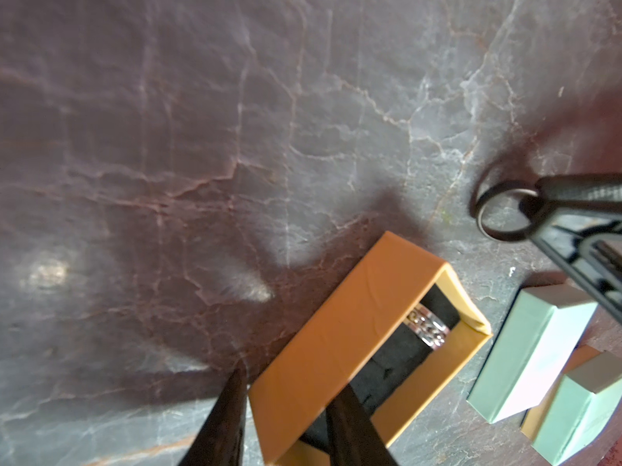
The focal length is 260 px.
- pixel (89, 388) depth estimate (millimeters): 70
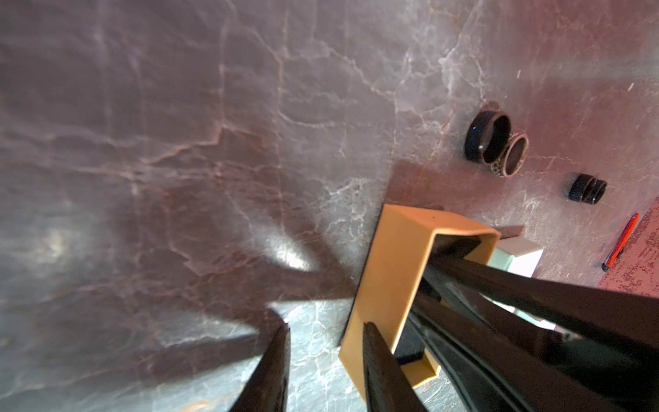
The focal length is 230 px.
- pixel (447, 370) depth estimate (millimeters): 90
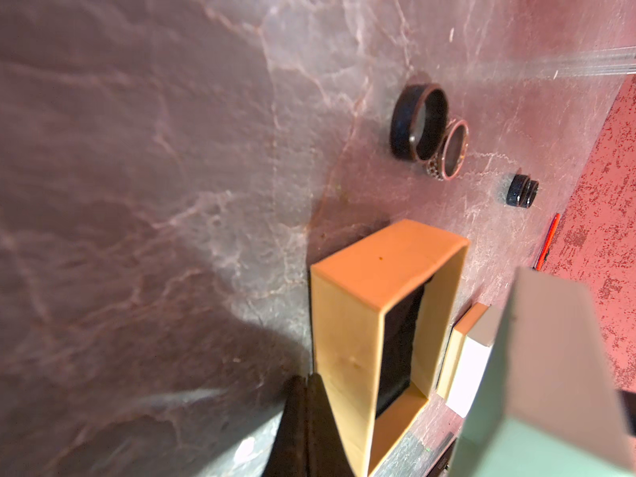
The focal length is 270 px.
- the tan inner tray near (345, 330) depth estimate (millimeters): 77
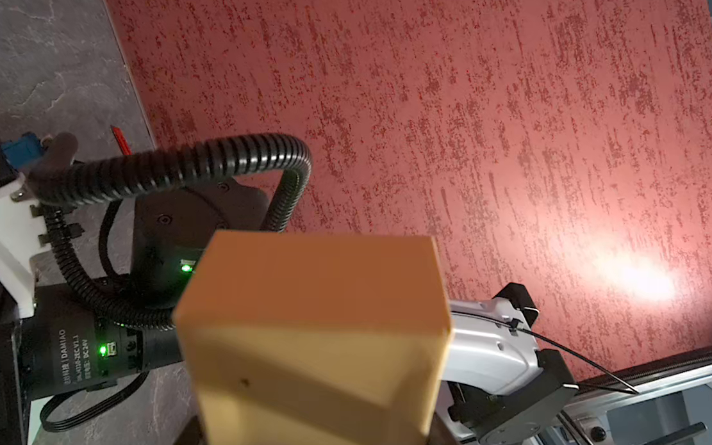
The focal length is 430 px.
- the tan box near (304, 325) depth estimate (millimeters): 73
